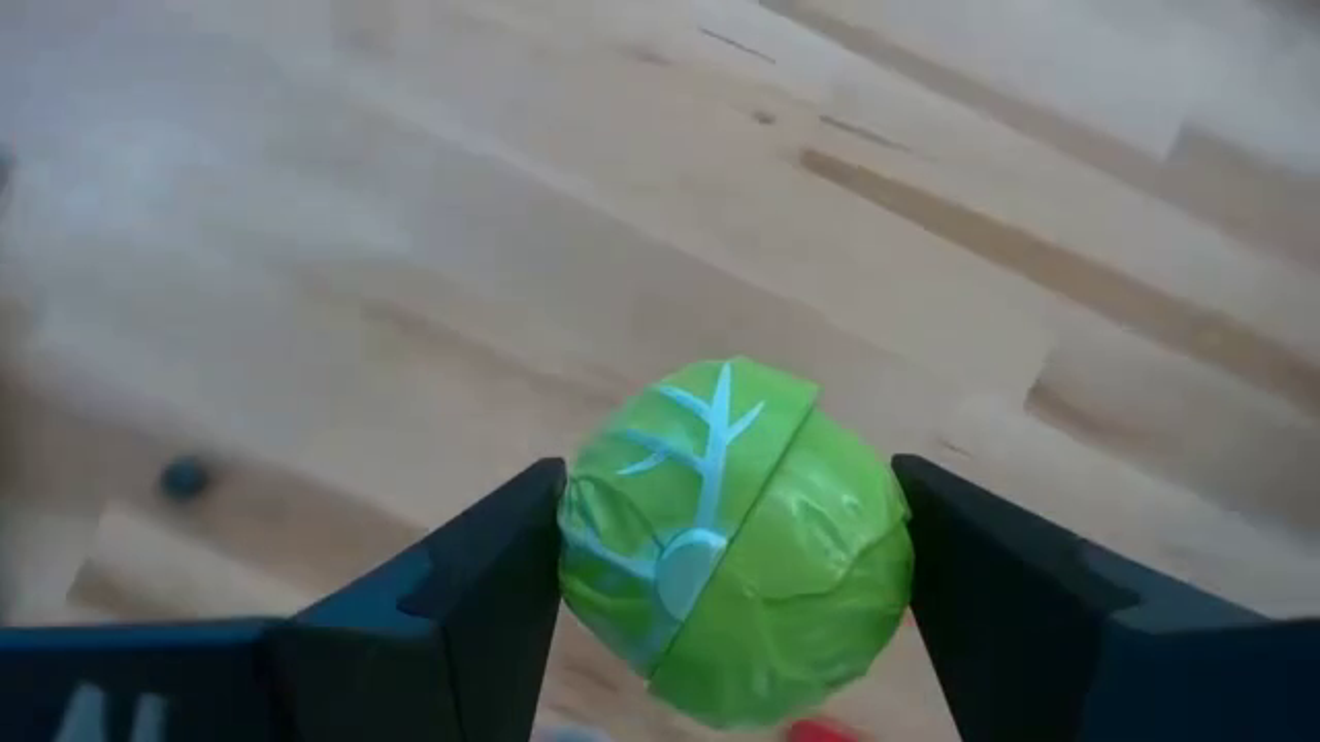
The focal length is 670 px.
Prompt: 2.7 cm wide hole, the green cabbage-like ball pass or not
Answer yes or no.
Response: no

